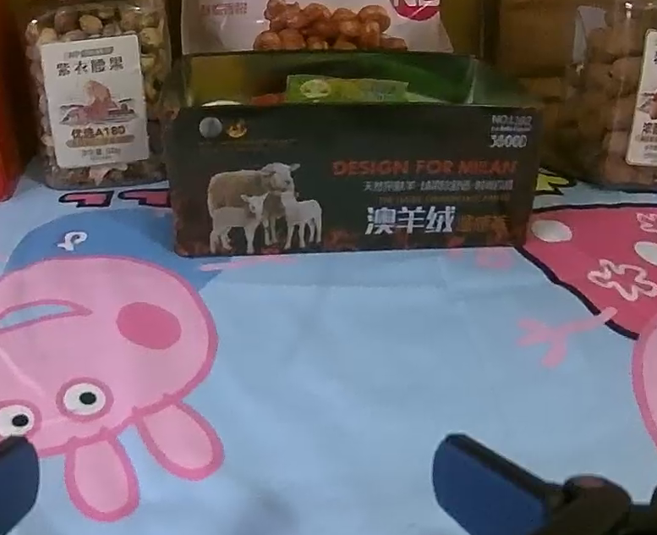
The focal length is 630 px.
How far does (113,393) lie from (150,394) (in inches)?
0.62

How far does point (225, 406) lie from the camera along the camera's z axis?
0.791 feet

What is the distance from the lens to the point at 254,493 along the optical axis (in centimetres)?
20.9

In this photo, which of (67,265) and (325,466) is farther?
(67,265)

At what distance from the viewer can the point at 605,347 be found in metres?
0.280

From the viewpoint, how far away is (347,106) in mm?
298

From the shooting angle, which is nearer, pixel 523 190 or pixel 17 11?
pixel 523 190

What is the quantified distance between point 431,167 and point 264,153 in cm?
8.6

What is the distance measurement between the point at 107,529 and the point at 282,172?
18.9 centimetres

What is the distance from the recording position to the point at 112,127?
378mm

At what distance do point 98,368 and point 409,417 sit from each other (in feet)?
0.433

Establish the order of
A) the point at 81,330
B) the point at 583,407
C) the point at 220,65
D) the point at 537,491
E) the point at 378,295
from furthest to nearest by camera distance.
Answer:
1. the point at 220,65
2. the point at 378,295
3. the point at 81,330
4. the point at 583,407
5. the point at 537,491

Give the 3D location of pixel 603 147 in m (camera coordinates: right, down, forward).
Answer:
(0.198, -0.085, 0.413)

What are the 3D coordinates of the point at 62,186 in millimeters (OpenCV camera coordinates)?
(-178, -56, 396)

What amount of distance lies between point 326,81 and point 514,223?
14.4 cm

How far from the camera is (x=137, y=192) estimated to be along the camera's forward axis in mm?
393

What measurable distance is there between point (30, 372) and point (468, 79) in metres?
0.329

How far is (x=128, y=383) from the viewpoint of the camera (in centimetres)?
24.8

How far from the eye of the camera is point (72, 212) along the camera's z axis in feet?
1.206

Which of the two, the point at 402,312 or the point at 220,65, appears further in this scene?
the point at 220,65

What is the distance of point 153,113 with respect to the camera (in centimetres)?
38.8

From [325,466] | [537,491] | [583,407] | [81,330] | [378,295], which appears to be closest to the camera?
[537,491]

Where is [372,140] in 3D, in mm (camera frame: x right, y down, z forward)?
(23, -63, 308)
